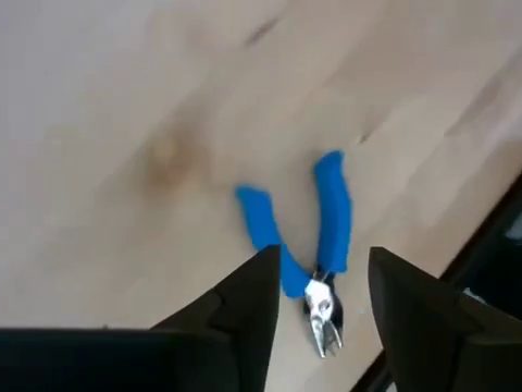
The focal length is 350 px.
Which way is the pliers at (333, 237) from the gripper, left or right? Right
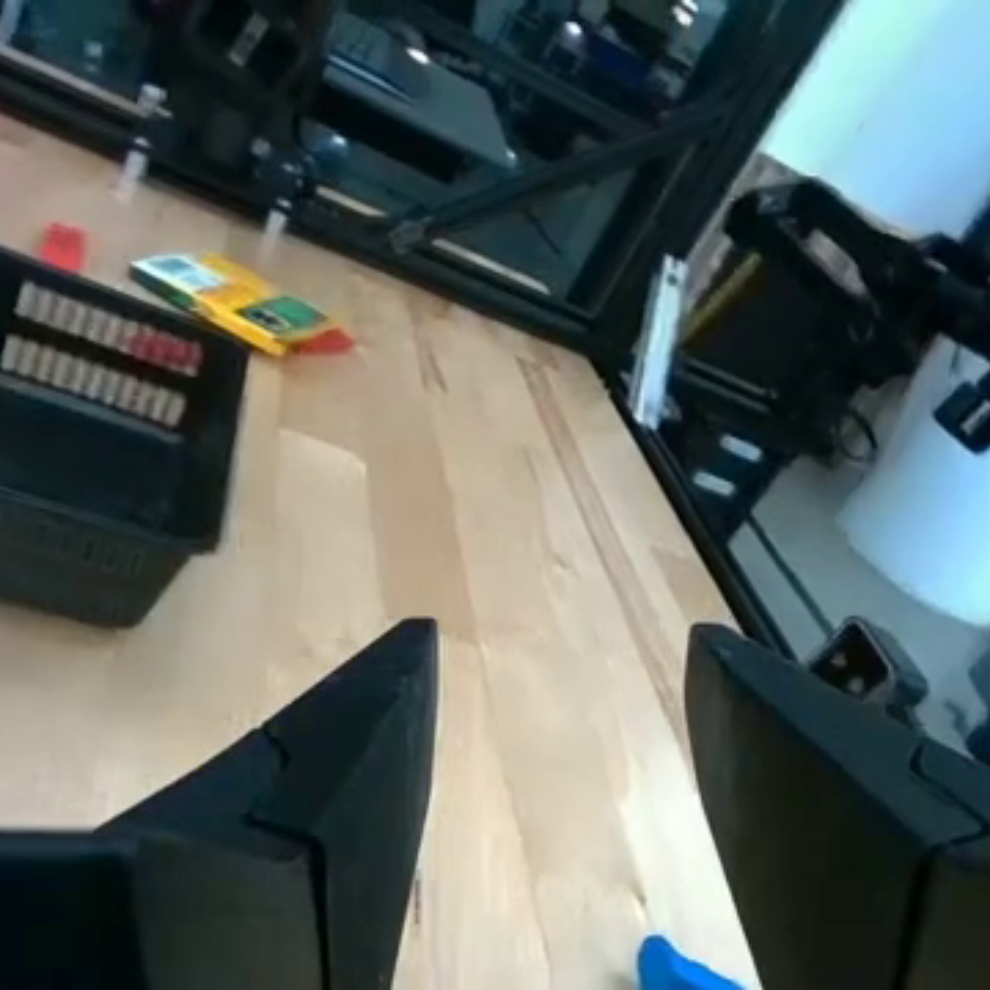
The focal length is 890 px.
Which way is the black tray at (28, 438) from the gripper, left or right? Left
